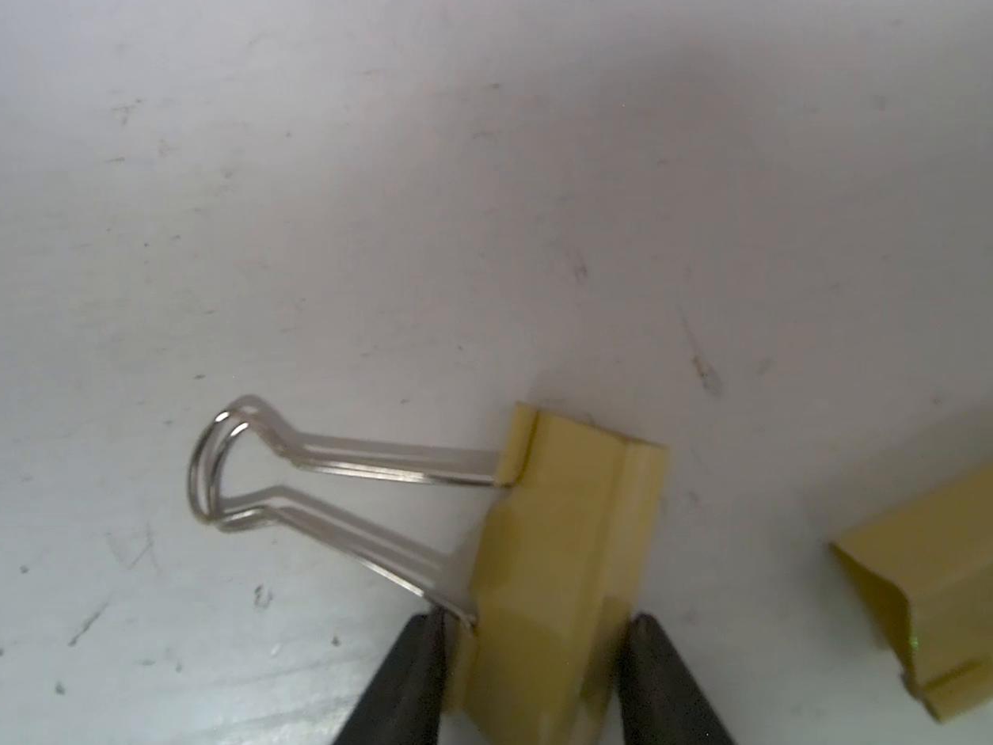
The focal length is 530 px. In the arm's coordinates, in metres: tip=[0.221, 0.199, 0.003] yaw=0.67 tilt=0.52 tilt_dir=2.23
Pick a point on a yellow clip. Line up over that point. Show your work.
Yellow clip: at (542, 613)
Where the gripper would land: (528, 641)
Error right in the picture ≈ 0.002 m
Error up in the picture ≈ 0.011 m
Picture right, in the arm's axes = (cos(yaw), sin(yaw)) = (cos(0.67), sin(0.67)) = (0.784, 0.621)
Picture up, in the arm's axes = (-sin(yaw), cos(yaw)) = (-0.621, 0.784)
Move = error right × picture right + error up × picture up = 0.002 × (0.784, 0.621) + 0.011 × (-0.621, 0.784) = (-0.005, 0.010) m
New position = tip + move = (0.221, 0.199) + (-0.005, 0.010) = (0.216, 0.209) m
Length of the move = √((-0.005)² + 0.010²) = 0.011 m
Lined up already (within 0.02 m)? 0.011 < 0.02, so yes
